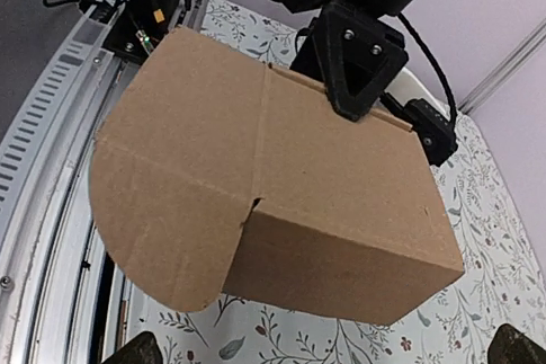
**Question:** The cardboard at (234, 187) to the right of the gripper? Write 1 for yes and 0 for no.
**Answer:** 0

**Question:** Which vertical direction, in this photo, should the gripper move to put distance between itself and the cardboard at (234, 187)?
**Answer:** down

